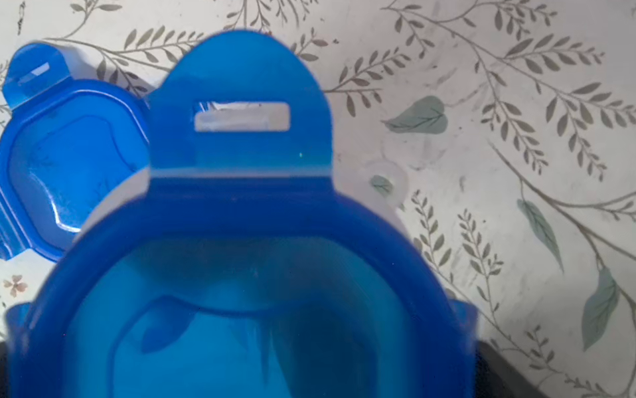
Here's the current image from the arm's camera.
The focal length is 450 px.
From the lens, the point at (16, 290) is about 21.5 cm away.
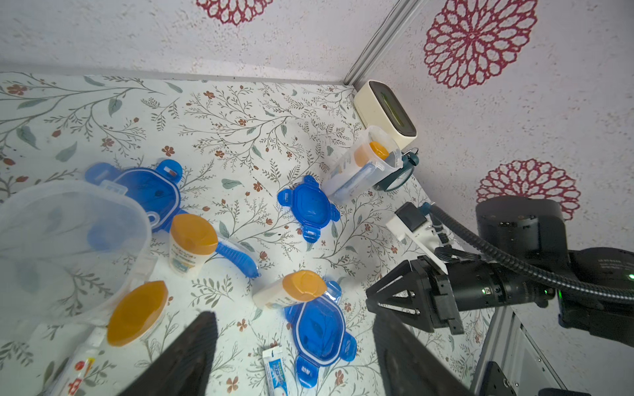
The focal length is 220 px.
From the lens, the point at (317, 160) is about 46.9 cm away.
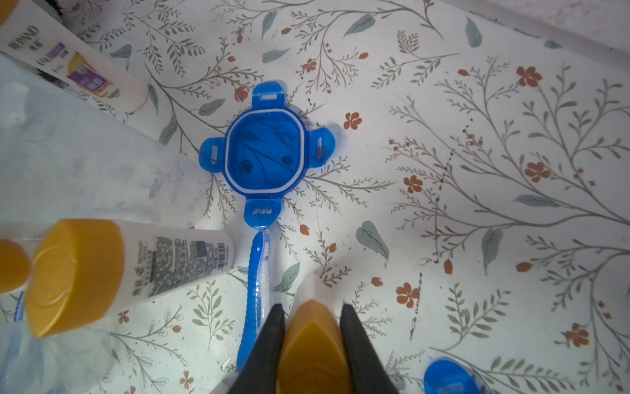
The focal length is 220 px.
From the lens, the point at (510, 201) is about 16.9 cm away.
